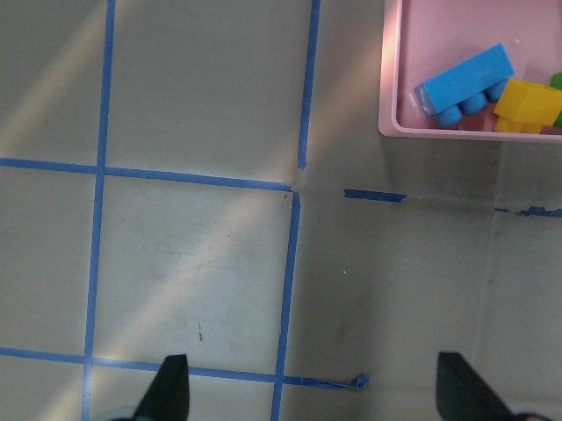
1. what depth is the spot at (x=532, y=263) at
The camera is separated from the spot at (x=532, y=263) by 49.6 cm.
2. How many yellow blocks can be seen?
One
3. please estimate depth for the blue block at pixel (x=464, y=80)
The estimated depth of the blue block at pixel (x=464, y=80) from the camera is 45.0 cm.
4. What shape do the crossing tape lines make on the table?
A grid of rectangles
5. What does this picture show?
A grey surface marked with lines of blue tape, with part of a pink tray holding toy blocks at the top right and dark gripper fingers at the bottom edge.
